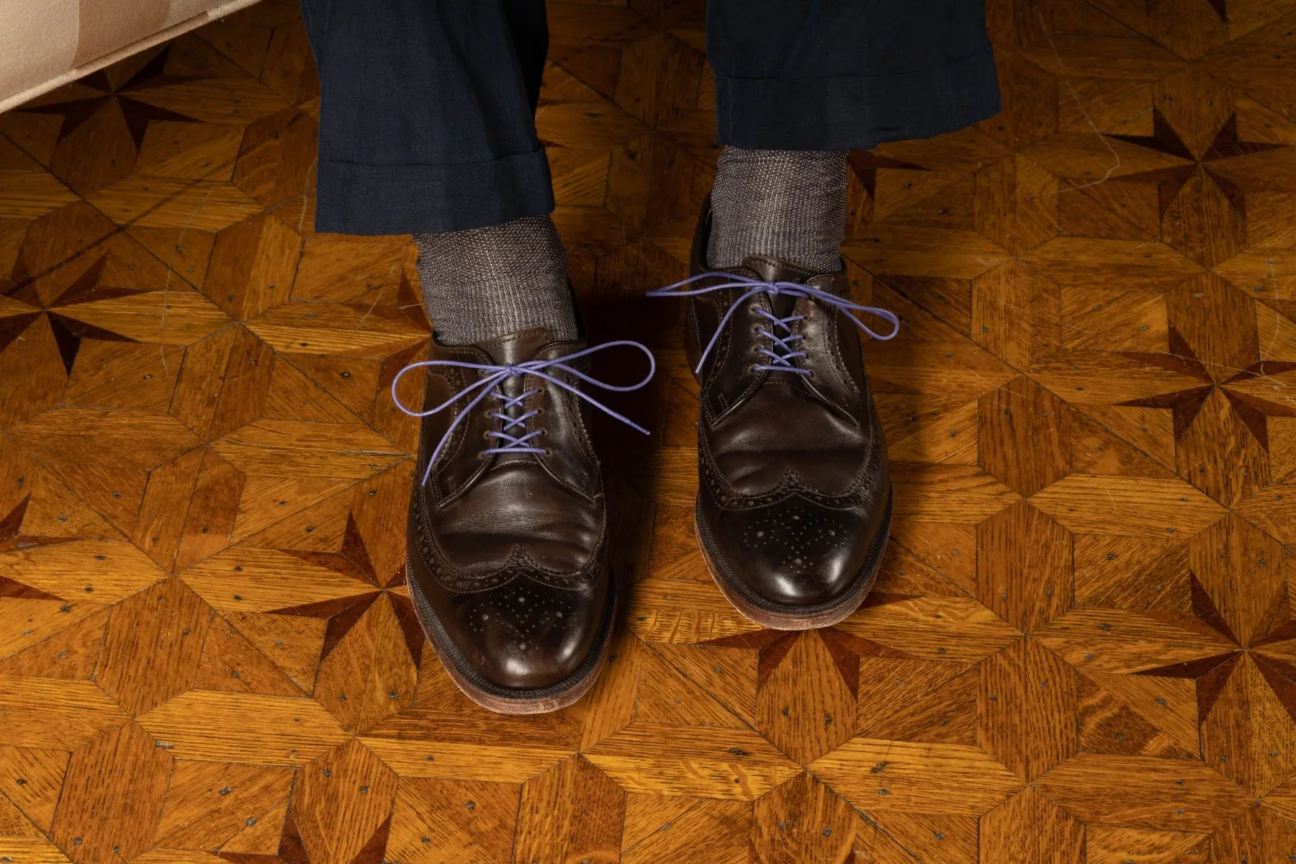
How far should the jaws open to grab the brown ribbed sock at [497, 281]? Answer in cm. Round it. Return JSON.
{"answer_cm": 9}
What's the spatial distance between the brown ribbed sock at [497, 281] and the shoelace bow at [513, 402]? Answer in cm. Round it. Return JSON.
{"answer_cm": 7}
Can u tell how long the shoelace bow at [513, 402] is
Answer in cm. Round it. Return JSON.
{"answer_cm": 15}
